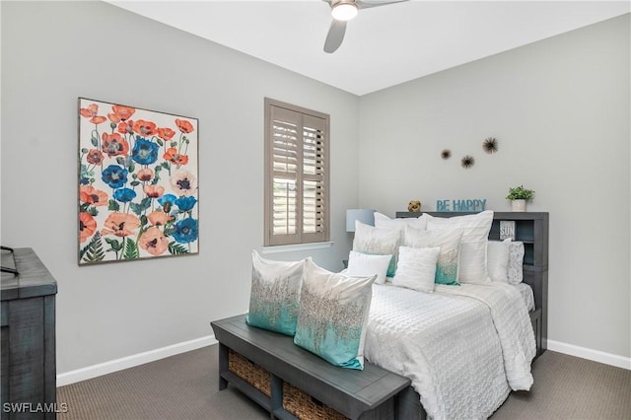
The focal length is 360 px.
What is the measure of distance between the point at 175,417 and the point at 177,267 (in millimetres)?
1293

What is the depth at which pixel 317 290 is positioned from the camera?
78.4 inches

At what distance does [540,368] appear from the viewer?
2.89 meters

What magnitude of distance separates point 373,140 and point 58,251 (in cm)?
362

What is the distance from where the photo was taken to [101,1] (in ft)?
9.02

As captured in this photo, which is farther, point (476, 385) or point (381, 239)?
point (381, 239)

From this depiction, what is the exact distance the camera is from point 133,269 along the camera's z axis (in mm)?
2924

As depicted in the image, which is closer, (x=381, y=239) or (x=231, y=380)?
(x=231, y=380)

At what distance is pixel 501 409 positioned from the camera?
2.28m

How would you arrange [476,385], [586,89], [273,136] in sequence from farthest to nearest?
[273,136] → [586,89] → [476,385]

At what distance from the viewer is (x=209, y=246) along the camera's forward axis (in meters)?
3.39

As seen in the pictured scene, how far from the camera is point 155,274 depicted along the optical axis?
3045mm

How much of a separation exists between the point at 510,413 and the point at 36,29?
4.05 metres

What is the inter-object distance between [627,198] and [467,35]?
6.20ft

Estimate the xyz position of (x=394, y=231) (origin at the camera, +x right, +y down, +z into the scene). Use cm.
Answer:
(72, 19, 324)

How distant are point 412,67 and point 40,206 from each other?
11.9 ft

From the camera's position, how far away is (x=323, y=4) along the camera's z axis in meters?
2.71

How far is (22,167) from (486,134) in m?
3.98

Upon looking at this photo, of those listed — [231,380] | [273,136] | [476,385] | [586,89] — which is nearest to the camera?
[476,385]

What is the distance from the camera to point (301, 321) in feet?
6.75

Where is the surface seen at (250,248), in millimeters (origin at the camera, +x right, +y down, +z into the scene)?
(-672, 405, 3723)

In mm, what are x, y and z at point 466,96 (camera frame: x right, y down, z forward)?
(1617, -1217, 3820)
